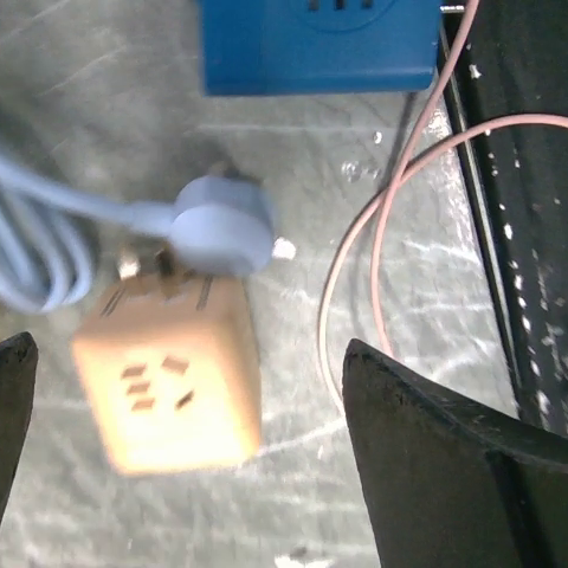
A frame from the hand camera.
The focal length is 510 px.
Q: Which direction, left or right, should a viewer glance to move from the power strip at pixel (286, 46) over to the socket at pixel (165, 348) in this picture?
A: left
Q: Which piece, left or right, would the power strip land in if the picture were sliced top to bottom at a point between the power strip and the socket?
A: right
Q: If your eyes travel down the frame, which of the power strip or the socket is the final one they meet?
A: the socket
